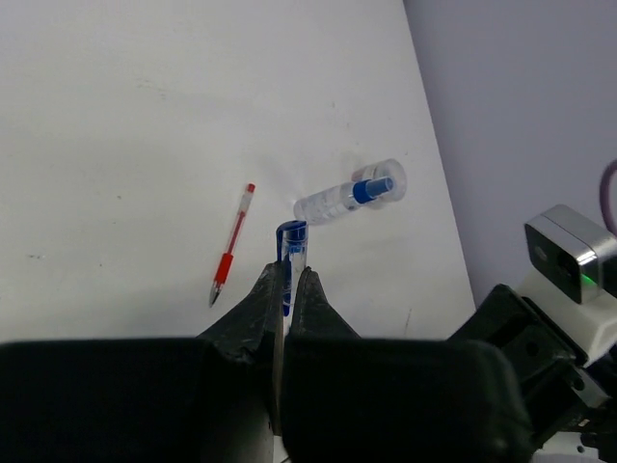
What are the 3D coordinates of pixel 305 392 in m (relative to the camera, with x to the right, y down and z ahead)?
(0.000, 0.013, 0.031)

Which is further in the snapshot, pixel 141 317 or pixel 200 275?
pixel 200 275

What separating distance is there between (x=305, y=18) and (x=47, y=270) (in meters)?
0.459

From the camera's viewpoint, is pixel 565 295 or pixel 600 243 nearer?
pixel 600 243

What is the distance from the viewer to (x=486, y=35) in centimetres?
69.2

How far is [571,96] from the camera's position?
2.008 feet

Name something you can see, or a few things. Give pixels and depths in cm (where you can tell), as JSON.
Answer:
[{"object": "blue-capped pen", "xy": [291, 236], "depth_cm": 13.7}, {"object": "clear bottle", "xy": [333, 201]}, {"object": "red pen", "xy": [231, 246], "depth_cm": 38.1}, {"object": "translucent roll", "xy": [393, 172]}]

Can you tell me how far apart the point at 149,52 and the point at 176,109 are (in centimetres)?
5.8

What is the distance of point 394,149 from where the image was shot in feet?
2.059

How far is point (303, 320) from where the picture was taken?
91mm

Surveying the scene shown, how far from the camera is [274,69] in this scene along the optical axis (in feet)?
1.550

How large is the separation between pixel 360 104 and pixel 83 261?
0.447m

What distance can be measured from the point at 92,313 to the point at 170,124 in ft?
0.609

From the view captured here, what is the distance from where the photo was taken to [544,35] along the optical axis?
2.061 ft

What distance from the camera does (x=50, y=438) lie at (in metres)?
0.029

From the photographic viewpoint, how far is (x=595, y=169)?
0.600 m

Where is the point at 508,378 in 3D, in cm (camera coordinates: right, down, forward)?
(1.7, 1.3, 3.3)

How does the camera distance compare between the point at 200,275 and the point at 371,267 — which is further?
the point at 371,267
